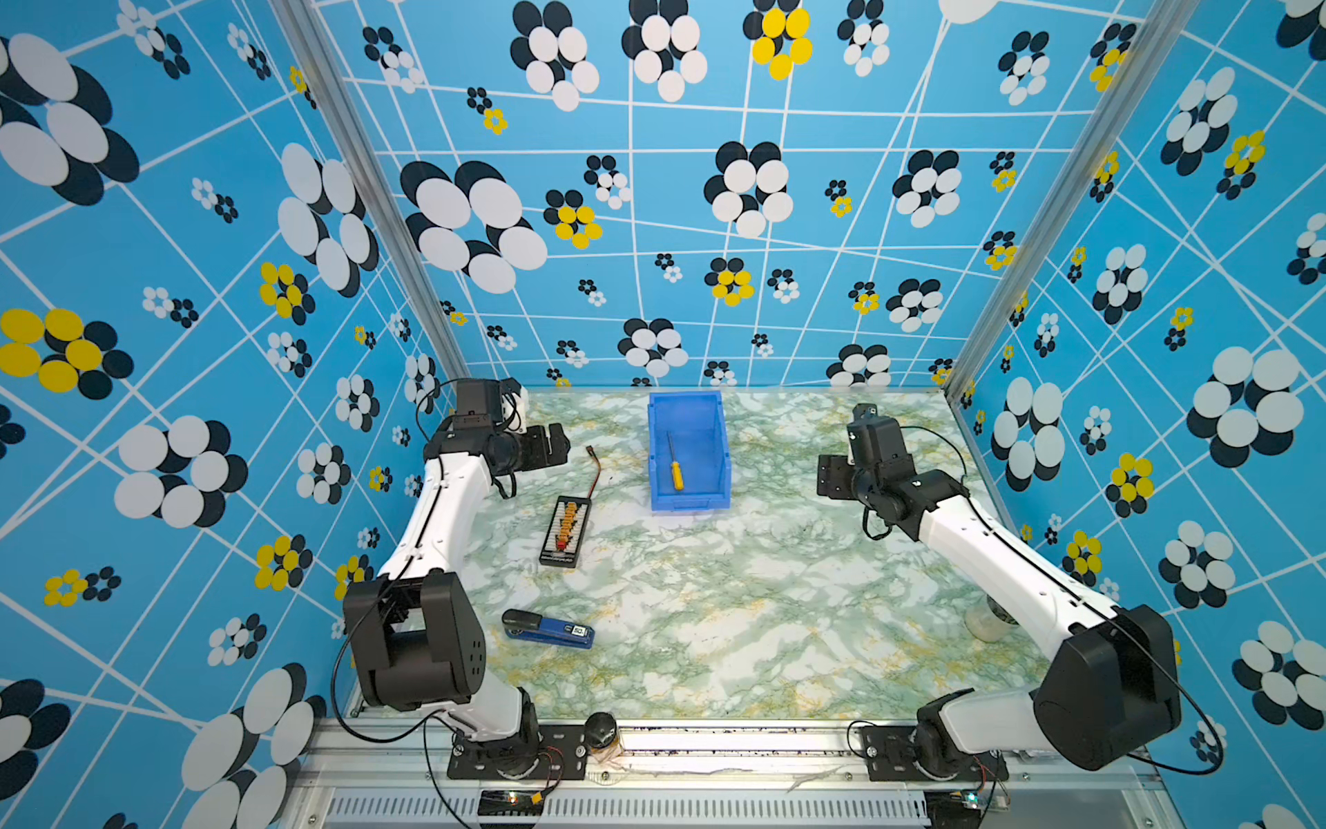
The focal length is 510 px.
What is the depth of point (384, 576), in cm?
45.5
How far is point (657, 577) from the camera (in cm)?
92.8
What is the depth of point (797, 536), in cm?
97.9
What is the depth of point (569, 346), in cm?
117.5
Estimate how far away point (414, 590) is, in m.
0.46
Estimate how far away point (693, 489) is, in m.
1.04
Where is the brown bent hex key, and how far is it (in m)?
(588, 448), 1.115 m
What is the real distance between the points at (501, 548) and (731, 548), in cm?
43.8
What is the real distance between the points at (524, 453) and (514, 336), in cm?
48.3
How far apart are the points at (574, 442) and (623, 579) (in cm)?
34.4
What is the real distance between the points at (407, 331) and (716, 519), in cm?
72.4
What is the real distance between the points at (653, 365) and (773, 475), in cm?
39.2
